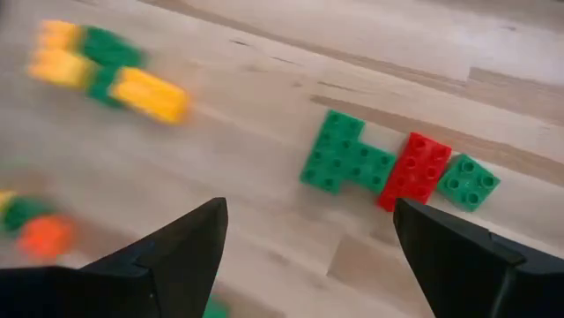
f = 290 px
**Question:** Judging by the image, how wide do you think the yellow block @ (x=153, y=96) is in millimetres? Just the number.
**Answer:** 33

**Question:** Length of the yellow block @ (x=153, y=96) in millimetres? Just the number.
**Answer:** 72

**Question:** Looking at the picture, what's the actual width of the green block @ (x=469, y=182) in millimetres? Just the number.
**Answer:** 33

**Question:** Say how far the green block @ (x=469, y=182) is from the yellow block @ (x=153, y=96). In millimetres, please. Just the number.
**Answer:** 278

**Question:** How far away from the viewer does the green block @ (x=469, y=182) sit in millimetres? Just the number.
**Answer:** 212

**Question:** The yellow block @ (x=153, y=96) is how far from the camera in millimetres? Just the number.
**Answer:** 267

